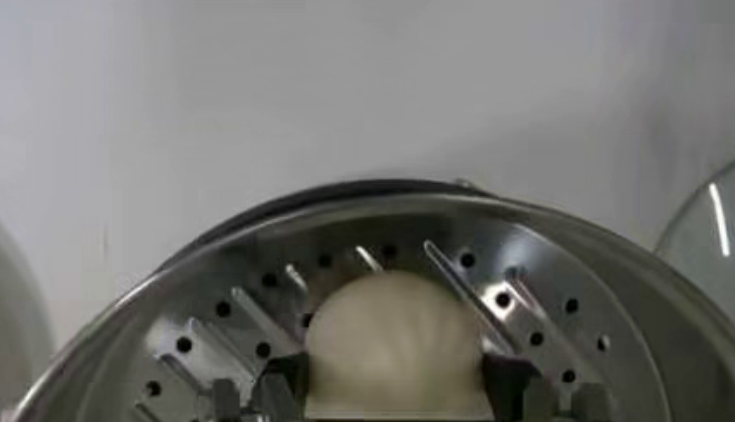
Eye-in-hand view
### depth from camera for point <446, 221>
24.3 cm

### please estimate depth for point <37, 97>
35.8 cm

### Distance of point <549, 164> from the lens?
39.8 cm

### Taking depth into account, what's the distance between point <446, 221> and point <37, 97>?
27.9 cm

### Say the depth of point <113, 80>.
36.2 cm

